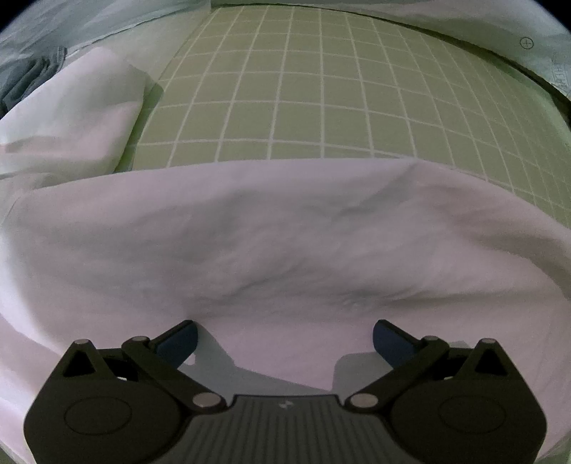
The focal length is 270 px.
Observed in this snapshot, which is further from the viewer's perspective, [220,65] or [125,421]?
[220,65]

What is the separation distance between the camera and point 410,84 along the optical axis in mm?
202

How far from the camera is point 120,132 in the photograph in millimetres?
185

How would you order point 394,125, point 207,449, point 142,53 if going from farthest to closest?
point 142,53, point 394,125, point 207,449

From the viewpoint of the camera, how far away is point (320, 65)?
0.673 feet

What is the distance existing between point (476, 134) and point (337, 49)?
16.7 cm

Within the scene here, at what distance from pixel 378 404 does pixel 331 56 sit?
0.29 metres

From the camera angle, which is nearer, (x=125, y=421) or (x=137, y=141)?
(x=125, y=421)

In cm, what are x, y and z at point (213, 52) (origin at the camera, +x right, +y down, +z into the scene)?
(-7.1, -21.9, 21.7)

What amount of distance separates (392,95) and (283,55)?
114 millimetres

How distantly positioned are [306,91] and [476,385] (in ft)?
0.75

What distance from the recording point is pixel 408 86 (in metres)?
0.20

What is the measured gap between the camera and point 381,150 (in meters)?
0.18

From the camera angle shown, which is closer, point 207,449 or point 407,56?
point 207,449

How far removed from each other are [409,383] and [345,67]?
0.862ft

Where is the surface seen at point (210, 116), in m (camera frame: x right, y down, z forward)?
(-0.056, -0.113, 0.189)

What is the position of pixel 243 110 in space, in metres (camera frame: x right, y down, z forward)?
(-0.029, -0.117, 0.190)

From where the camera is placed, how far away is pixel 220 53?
0.707 ft

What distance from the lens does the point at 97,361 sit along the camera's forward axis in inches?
2.71

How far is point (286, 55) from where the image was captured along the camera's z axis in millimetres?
211

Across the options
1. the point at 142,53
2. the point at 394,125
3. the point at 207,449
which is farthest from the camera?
the point at 142,53

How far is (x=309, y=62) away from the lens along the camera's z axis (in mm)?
207

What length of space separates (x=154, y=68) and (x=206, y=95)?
0.10 meters
